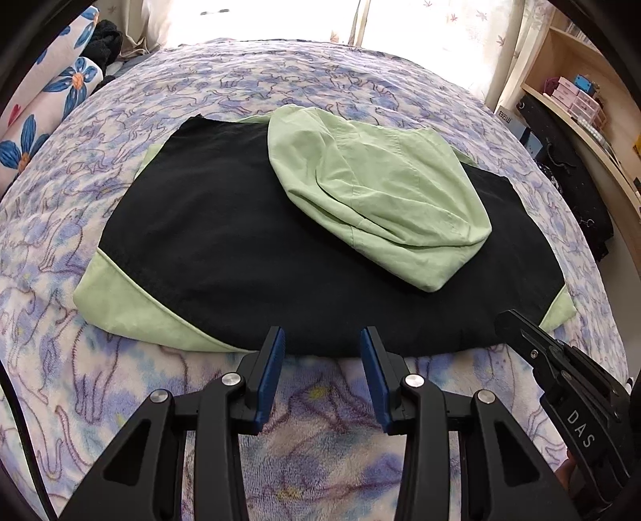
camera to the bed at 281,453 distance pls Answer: I'd estimate 11.9 cm.
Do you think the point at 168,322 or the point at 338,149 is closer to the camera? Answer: The point at 168,322 is in front.
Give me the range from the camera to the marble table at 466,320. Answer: I can't tell, because I don't see any marble table.
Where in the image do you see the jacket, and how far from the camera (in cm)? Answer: 248,257, 17.4 cm
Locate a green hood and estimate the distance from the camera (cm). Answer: 377,192, 18.8 cm
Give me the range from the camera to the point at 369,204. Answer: 18.6 cm from the camera.
